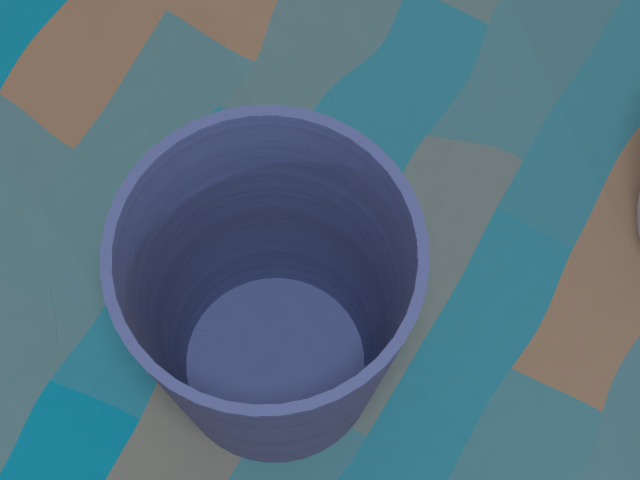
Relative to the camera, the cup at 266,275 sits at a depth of 62.6 centimetres.
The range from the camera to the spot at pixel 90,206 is 64.0 centimetres.
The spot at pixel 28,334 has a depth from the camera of 62.7 centimetres.
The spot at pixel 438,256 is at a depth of 63.4 centimetres.
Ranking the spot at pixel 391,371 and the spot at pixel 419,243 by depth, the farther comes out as the spot at pixel 391,371.
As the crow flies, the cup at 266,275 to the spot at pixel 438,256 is 5.2 centimetres.
